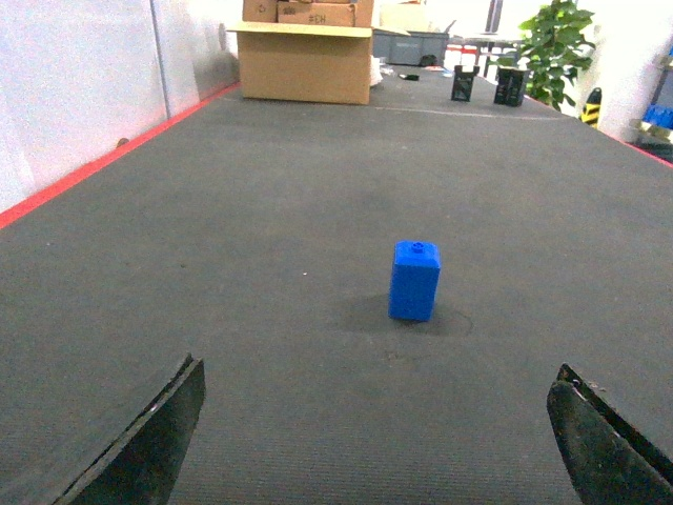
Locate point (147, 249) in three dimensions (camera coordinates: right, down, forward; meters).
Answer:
(-0.259, -0.018, 0.554)

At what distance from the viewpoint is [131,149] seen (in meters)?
0.921

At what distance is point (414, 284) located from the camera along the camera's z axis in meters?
0.423

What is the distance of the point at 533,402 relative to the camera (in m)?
0.360

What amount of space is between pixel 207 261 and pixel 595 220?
62.5 centimetres

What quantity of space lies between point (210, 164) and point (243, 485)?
2.313 feet

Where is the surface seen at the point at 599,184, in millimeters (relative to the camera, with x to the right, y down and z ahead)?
(530, -164, 874)

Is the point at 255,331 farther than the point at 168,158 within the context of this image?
No

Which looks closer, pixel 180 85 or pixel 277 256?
pixel 277 256

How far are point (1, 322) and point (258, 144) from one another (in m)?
0.691

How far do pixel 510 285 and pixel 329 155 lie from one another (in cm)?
56.7

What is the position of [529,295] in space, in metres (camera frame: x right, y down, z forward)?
(0.218, 0.038, 0.499)

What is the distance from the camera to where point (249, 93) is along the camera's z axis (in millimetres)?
1477

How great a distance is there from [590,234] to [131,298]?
65.1cm

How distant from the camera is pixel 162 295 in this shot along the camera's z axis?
468mm

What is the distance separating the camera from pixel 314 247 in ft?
1.887

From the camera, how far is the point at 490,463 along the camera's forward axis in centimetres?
31.2

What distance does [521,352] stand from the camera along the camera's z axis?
411mm

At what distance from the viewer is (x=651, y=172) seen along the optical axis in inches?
37.91

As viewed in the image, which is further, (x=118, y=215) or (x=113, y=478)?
(x=118, y=215)

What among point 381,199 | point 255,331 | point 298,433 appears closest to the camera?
point 298,433

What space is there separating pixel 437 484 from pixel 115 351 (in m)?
0.302

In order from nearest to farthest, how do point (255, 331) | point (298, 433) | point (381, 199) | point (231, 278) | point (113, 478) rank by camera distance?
point (113, 478) < point (298, 433) < point (255, 331) < point (231, 278) < point (381, 199)
